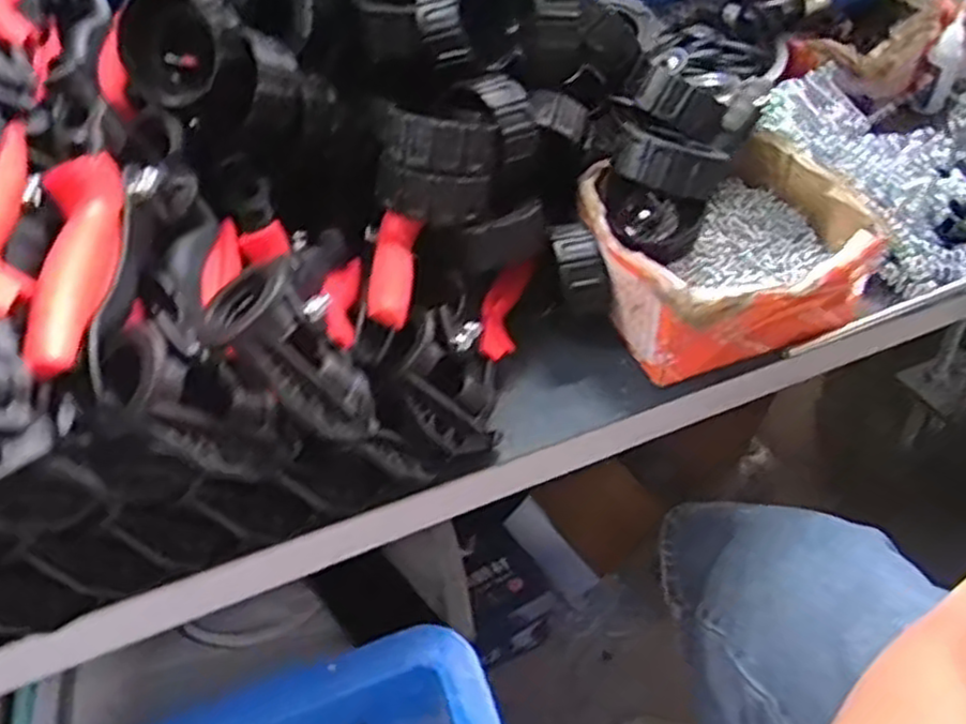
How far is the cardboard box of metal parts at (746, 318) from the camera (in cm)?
51.3
